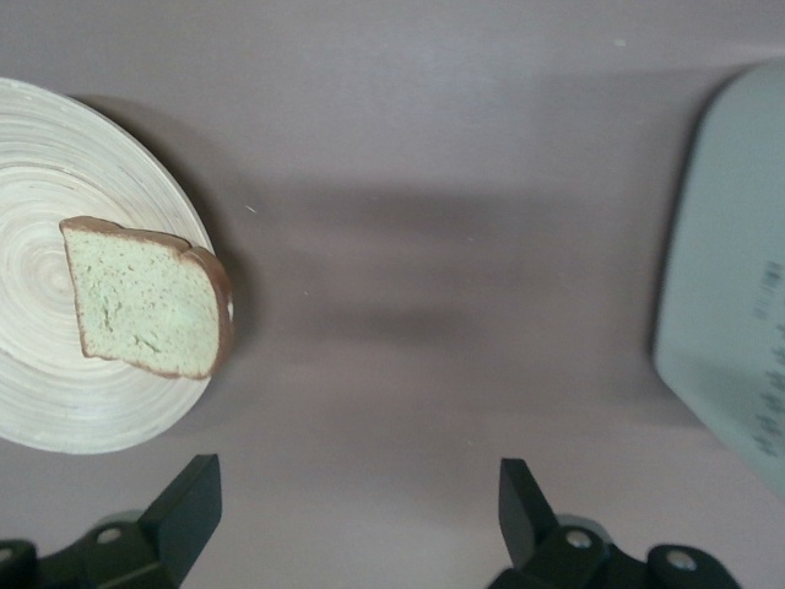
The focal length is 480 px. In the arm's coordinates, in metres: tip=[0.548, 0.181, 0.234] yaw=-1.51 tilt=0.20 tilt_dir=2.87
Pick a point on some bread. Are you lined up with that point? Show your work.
Bread: at (146, 302)
Where the gripper would land: (398, 283)
Error right in the picture ≈ -0.191 m
Error up in the picture ≈ -0.004 m
Picture right, in the arm's axes = (cos(yaw), sin(yaw)) = (cos(-1.51), sin(-1.51)) = (0.061, -0.998)
Picture up, in the arm's axes = (-sin(yaw), cos(yaw)) = (0.998, 0.061)
Move = error right × picture right + error up × picture up = -0.191 × (0.061, -0.998) + (-0.004) × (0.998, 0.061) = (-0.016, 0.190) m
Target = tip + move = (0.548, 0.181) + (-0.016, 0.190) = (0.532, 0.371) m
Distance to move = √((-0.016)² + 0.190²) = 0.191 m
Lined up (within 0.02 m)? 0.191 ≥ 0.02, so no
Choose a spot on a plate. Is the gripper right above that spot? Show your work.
Plate: at (75, 158)
Where the gripper would land: (398, 283)
Error right in the picture ≈ -0.237 m
Error up in the picture ≈ 0.102 m
Picture right, in the arm's axes = (cos(yaw), sin(yaw)) = (cos(-1.51), sin(-1.51)) = (0.061, -0.998)
Picture up, in the arm's axes = (-sin(yaw), cos(yaw)) = (0.998, 0.061)
Move = error right × picture right + error up × picture up = -0.237 × (0.061, -0.998) + 0.102 × (0.998, 0.061) = (0.087, 0.243) m
Target = tip + move = (0.548, 0.181) + (0.087, 0.243) = (0.635, 0.424) m
Distance to move = √(0.087² + 0.243²) = 0.258 m
Lined up (within 0.02 m)? 0.258 ≥ 0.02, so no
